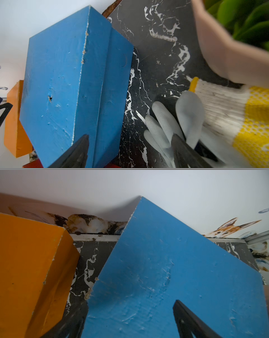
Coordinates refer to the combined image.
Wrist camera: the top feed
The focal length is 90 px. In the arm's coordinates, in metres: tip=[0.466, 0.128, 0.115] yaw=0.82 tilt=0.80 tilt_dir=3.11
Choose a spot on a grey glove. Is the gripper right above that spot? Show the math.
Grey glove: pixel (167, 123)
Where the gripper would land: (157, 121)
Offset right in the picture: about 0.018 m
Offset up in the picture: about 0.002 m
Picture right, in the arm's axes = (cos(yaw), sin(yaw)) = (cos(0.82), sin(0.82)) = (0.682, 0.731)
Picture up, in the arm's axes = (-sin(yaw), cos(yaw)) = (-0.731, 0.682)
Move = offset right * picture right + offset up * picture up = 0.018 * (0.682, 0.731) + 0.002 * (-0.731, 0.682) = (0.011, 0.015) m
Target = tip + move = (0.466, 0.128) + (0.011, 0.015) = (0.477, 0.143) m
Distance to move = sqrt(0.011^2 + 0.015^2) = 0.019 m
Lined up (within 0.02 m)? 0.019 < 0.02, so yes
